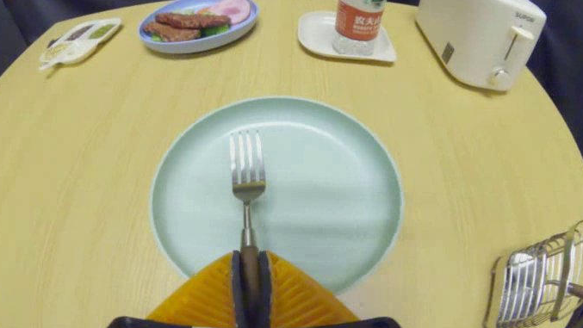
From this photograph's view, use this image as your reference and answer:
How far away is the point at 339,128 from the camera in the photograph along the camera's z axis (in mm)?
266

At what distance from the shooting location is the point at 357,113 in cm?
30.5

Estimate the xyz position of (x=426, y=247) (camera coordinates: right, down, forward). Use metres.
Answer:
(0.123, 0.088, 0.217)

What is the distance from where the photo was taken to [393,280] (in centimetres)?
20.1

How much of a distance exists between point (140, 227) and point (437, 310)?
276 mm

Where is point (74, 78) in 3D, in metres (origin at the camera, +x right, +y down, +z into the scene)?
(-0.350, -0.151, 0.328)

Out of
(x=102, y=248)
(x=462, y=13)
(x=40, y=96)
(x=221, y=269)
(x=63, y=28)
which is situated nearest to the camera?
(x=221, y=269)

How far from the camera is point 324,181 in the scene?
0.814ft

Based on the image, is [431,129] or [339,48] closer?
[431,129]

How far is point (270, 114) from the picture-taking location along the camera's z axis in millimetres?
275

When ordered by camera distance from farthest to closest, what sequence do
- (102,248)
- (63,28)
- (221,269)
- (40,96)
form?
(63,28)
(40,96)
(102,248)
(221,269)

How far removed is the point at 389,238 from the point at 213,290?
0.488 ft

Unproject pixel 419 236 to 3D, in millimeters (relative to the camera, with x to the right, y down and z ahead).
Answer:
(117, 77, 224)

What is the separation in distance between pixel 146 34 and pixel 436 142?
0.462 meters

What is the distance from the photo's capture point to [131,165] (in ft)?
0.820

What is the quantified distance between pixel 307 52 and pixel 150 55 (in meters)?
0.244

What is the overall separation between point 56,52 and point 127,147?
0.356 m

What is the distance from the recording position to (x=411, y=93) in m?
0.326

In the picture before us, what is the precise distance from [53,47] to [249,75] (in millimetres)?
444

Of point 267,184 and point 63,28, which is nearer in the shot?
point 267,184

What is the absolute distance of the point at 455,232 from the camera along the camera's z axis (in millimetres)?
224

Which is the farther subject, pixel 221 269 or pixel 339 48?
pixel 339 48

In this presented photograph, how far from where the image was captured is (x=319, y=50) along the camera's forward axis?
36.6cm
